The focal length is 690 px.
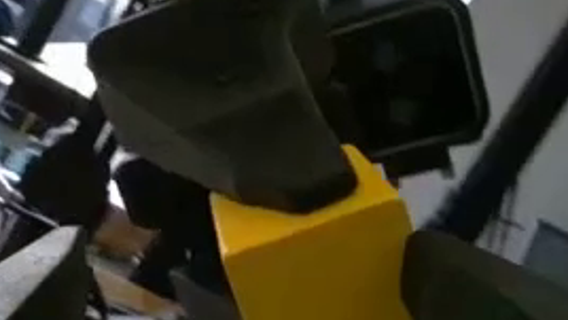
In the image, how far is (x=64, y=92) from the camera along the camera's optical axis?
78.8cm

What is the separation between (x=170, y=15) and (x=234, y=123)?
38 mm

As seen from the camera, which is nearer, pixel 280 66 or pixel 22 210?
pixel 280 66

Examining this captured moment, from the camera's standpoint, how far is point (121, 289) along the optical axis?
70.5 centimetres

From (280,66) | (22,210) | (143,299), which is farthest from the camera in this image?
(143,299)

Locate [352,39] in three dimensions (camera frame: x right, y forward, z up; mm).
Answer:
(19, 209, 36)

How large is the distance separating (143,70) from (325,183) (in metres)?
0.059

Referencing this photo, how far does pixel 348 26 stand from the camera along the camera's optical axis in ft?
0.686

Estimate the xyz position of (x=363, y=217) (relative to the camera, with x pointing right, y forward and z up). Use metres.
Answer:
(0.012, 0.109, -0.009)

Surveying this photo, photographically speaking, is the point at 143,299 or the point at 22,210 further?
the point at 143,299

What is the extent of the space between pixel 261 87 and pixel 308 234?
0.045 metres

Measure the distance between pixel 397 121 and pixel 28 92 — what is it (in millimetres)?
724

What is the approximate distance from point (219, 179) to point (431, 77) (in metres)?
0.106

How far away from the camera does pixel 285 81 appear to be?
14.5 centimetres

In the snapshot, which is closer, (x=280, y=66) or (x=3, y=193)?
(x=280, y=66)

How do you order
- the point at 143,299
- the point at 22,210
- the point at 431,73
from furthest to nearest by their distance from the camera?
the point at 143,299 > the point at 22,210 > the point at 431,73

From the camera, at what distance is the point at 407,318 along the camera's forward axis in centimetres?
11.4

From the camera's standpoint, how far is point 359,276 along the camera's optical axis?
11.1 cm

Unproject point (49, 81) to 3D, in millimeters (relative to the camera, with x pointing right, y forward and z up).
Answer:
(-290, 814, 97)

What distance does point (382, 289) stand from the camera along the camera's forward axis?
11.2 centimetres

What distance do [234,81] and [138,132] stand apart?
23mm

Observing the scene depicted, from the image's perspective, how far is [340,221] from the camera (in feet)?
0.357

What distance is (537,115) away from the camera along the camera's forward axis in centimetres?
69.3
